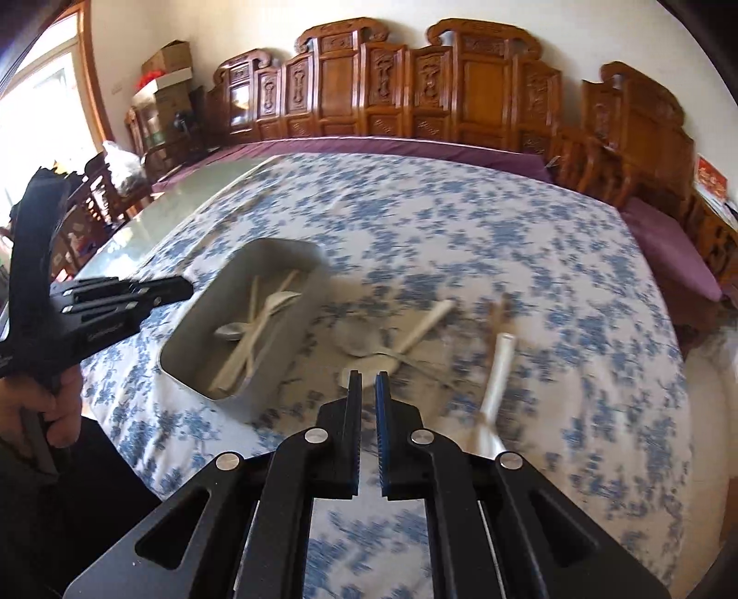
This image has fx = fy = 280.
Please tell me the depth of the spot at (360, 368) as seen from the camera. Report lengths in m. It's roughly 0.272 m from the lens.
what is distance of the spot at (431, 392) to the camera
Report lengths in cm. Somewhere near 25.0 cm.
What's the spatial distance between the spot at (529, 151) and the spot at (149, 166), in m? It comes to 2.079 m.
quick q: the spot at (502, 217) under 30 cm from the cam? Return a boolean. False
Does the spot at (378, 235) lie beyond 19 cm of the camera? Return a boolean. True
